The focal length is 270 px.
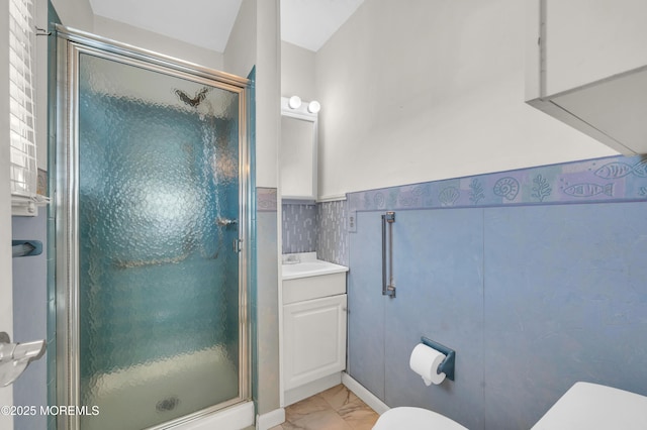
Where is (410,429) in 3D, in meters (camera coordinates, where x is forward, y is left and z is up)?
(0.96, -0.32, -0.78)

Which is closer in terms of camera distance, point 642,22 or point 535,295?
point 642,22

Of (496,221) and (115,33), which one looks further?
(115,33)

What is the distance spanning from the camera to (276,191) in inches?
64.8

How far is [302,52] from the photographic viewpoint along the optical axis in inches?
91.6

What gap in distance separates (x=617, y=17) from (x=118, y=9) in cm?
252

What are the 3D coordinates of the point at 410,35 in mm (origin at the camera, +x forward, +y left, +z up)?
(1487, -489, 1004)

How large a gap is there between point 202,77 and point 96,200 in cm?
88

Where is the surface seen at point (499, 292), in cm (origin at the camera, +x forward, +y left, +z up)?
(110, -73, -32)

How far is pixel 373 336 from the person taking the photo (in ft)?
5.70

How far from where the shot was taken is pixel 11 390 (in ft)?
1.46

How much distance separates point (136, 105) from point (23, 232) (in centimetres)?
80

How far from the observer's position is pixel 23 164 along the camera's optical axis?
842mm

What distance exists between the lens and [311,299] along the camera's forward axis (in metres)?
1.82

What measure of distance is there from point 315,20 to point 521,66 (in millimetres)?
1604

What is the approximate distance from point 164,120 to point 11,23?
0.73 meters

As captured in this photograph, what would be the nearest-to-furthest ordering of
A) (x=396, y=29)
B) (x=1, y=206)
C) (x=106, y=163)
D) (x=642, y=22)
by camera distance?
1. (x=642, y=22)
2. (x=1, y=206)
3. (x=106, y=163)
4. (x=396, y=29)

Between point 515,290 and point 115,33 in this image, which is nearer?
point 515,290

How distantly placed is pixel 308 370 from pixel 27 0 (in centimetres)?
217

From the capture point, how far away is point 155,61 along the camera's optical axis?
4.68 feet

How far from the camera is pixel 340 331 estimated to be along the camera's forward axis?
6.42 feet

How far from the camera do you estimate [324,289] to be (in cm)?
188

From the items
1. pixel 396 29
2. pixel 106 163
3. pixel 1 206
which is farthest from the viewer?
pixel 396 29
